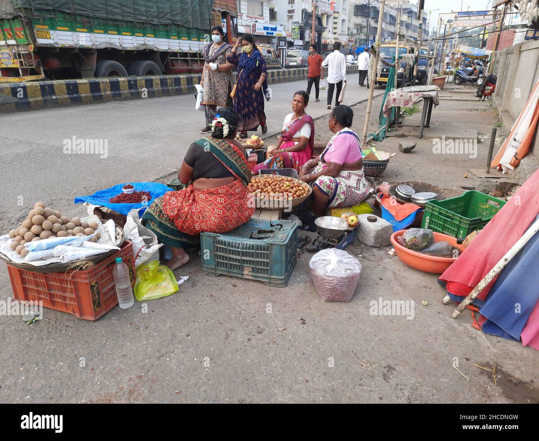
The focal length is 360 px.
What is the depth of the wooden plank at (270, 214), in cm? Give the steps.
Endpoints: (255, 212), (282, 213)
Real size ~ 26.1 cm
Size in the image = sqrt((282 - 255)**2 + (213 - 212)**2) = 27 px
Depth = focal length * real size / size in the image = 360 * 26.1 / 27 = 348.0 cm
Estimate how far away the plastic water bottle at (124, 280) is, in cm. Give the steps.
Endpoints: (117, 257), (127, 308)
Real size ~ 38.1 cm
Size in the image = sqrt((127 - 117)**2 + (308 - 257)**2) = 52 px
Depth = focal length * real size / size in the image = 360 * 38.1 / 52 = 263.8 cm
